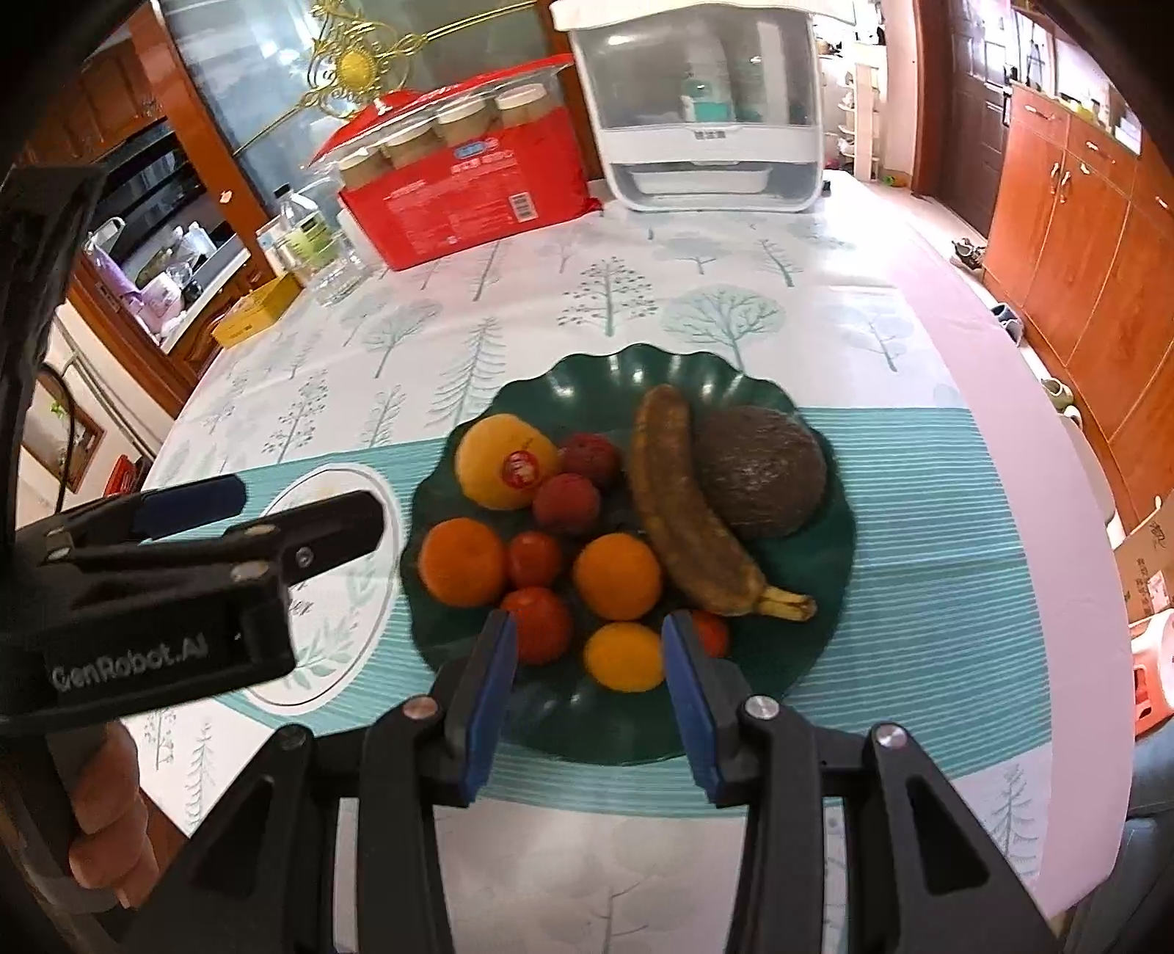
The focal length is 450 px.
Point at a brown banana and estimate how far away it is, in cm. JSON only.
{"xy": [679, 507], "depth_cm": 20.1}
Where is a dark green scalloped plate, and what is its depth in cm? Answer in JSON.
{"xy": [822, 558], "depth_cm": 19.1}
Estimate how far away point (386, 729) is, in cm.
6.9
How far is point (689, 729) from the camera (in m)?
0.09
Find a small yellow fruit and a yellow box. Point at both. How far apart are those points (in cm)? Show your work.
Small yellow fruit: pixel (624, 657), depth ≈ 18.2 cm
Yellow box: pixel (254, 316), depth ≈ 56.3 cm
Difference in the image plane ≈ 70.8 cm
Depth difference = 56.3 - 18.2 = 38.1 cm
Total distance = sqrt(difference in the image plane^2 + depth difference^2) = sqrt(70.8^2 + 38.1^2) = 80.4 cm
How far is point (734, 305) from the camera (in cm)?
32.6
